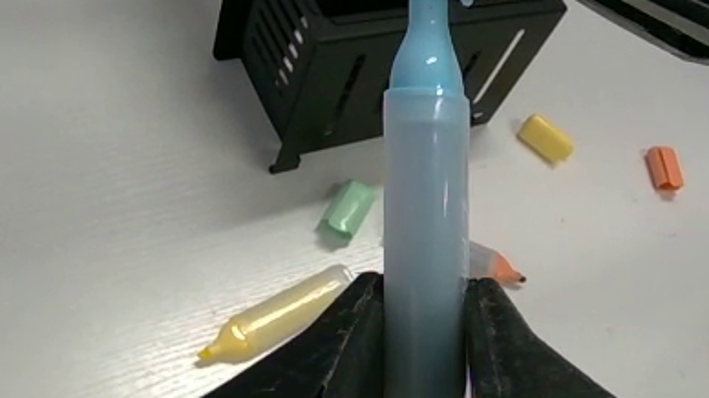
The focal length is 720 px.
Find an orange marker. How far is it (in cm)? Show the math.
Pixel: (664, 168)
Endpoints: (656, 146), (671, 190)
Size in pixels = √((671 − 656)² + (190 − 146)²) = 46 px
Actual size ≈ 4.1 cm
Depth = focal length × actual size ÷ size in pixels = 720 × 4.1 ÷ 46 = 64.2 cm
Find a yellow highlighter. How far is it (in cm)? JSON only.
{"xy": [262, 327], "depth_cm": 40.3}
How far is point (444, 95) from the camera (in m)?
0.123
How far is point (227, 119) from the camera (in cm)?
47.9
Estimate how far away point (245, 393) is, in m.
0.084
